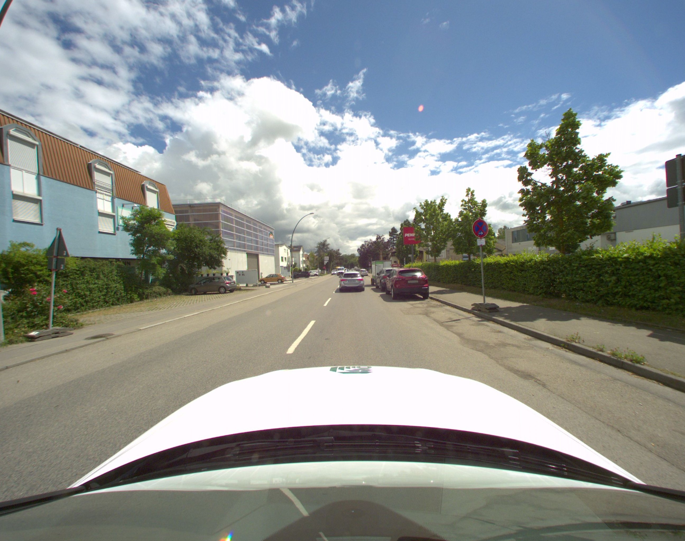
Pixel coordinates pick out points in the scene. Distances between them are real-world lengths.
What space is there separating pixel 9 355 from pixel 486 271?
16.2 m

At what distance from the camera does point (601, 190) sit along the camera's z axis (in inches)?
326

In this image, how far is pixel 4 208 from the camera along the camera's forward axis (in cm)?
1381

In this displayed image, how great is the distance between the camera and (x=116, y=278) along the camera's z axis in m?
16.8

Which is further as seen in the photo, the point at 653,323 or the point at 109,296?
the point at 109,296

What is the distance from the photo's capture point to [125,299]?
17247 millimetres

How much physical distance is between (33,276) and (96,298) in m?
3.46

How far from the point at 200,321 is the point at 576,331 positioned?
10.3 m

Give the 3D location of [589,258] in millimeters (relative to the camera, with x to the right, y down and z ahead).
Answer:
(6840, -296, 7244)

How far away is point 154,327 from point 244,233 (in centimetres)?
4020

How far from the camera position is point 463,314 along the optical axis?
8.31m

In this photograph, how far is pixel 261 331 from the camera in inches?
266

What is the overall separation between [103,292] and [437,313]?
64.0 feet

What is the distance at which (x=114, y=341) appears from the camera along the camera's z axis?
6642mm

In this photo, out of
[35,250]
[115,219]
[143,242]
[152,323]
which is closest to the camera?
[152,323]

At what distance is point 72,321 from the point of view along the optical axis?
7.96 m

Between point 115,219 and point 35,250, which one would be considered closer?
point 35,250

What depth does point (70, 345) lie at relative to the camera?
249 inches

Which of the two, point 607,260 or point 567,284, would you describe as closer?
point 607,260

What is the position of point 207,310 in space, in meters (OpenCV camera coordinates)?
(-6.43, 1.87, 11.82)

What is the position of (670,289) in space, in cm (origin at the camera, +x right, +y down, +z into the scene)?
(685, 43, 544)

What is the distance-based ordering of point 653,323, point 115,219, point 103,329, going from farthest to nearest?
point 115,219 → point 103,329 → point 653,323

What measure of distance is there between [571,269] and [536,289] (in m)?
1.93
